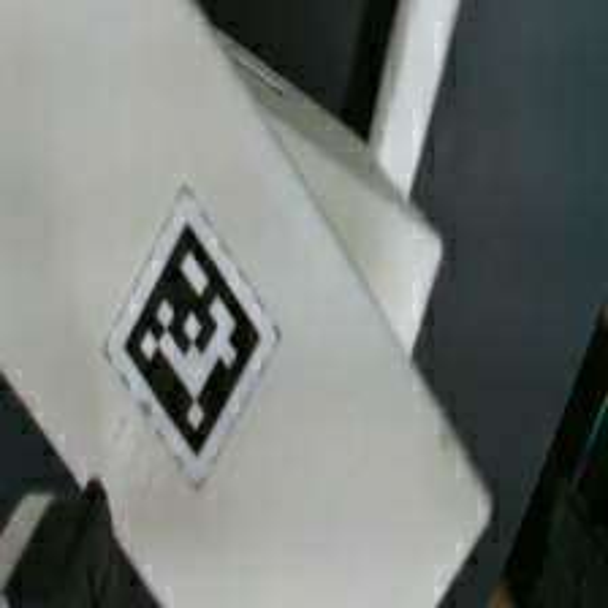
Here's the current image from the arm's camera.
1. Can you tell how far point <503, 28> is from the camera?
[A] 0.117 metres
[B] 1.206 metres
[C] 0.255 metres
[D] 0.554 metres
C
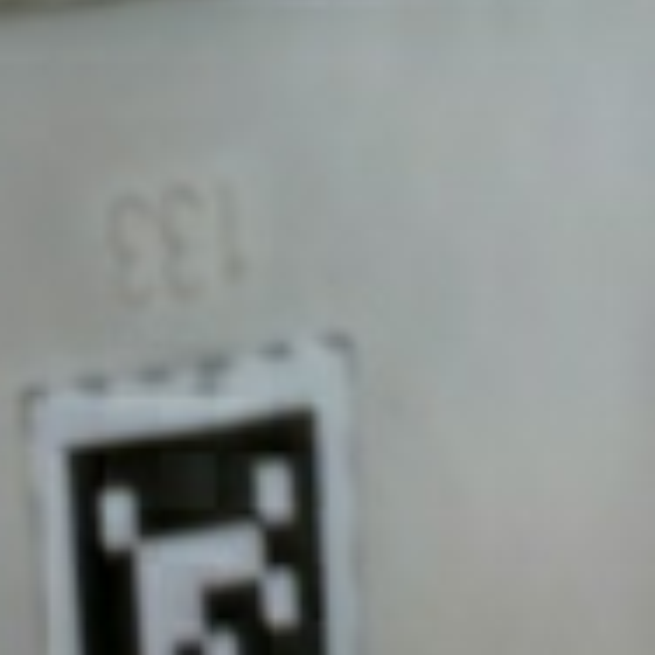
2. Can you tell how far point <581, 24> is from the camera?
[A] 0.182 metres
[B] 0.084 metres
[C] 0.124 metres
B
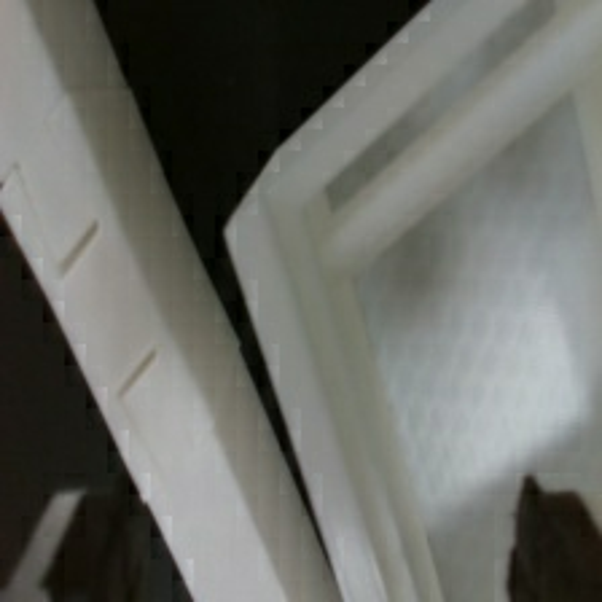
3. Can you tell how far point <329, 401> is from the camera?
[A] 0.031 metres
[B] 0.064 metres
B
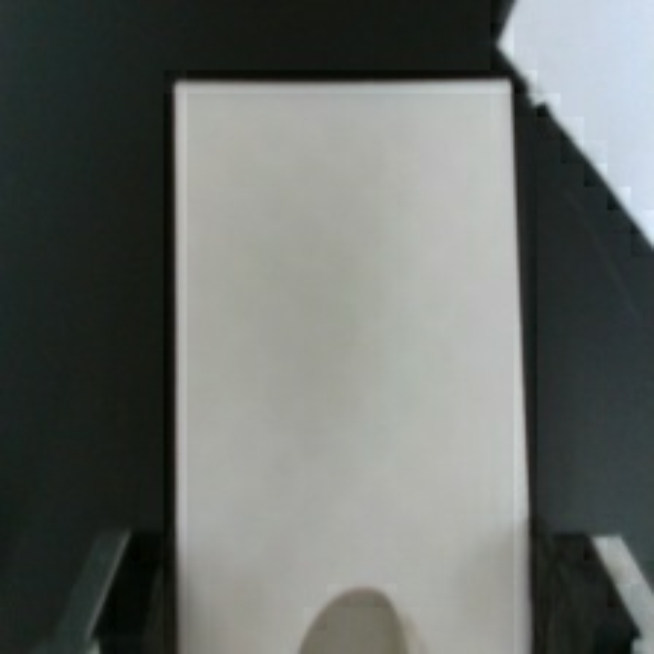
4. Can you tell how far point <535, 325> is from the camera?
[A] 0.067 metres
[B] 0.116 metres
B
